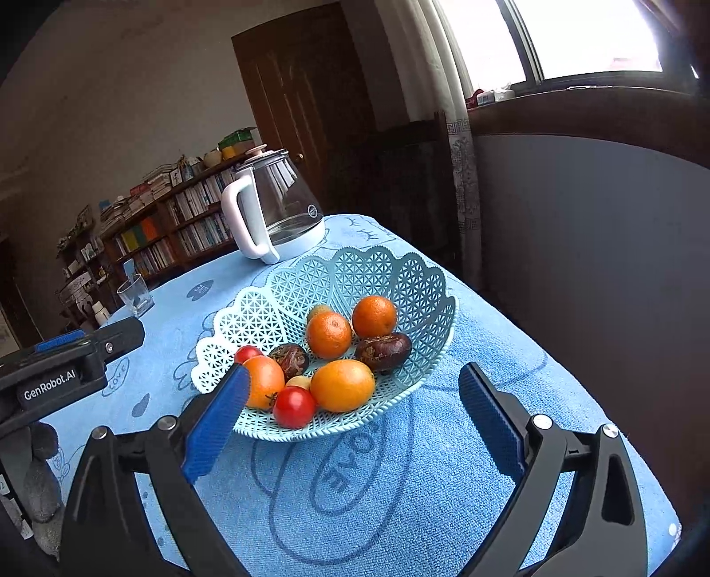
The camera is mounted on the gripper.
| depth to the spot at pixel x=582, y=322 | 53 cm. |
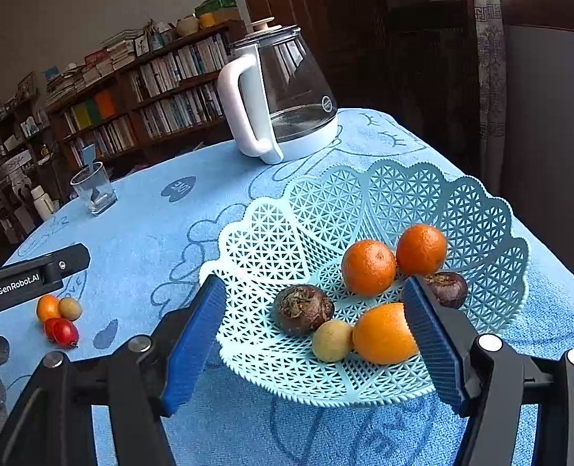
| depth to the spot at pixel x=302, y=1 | 147 cm. |
